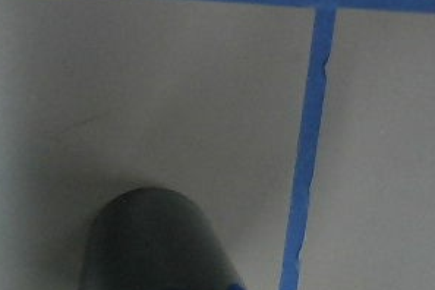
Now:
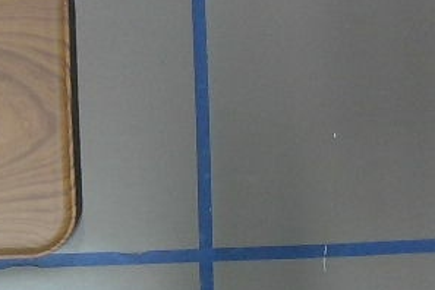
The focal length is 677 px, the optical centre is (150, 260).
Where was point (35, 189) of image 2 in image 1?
out of view
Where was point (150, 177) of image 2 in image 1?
out of view
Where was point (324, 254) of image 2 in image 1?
out of view
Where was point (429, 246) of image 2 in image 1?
out of view
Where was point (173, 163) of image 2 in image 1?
out of view
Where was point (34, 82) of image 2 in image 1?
out of view
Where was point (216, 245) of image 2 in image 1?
out of view
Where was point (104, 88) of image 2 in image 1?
out of view
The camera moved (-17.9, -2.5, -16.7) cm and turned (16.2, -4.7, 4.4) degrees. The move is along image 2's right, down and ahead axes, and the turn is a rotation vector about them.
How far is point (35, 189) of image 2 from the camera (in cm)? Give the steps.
In image 1: out of view, so can't triangulate
Depth by eye ≈ 48.8 cm
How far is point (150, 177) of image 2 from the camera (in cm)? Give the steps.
In image 1: out of view, so can't triangulate
Depth by eye ≈ 49.1 cm
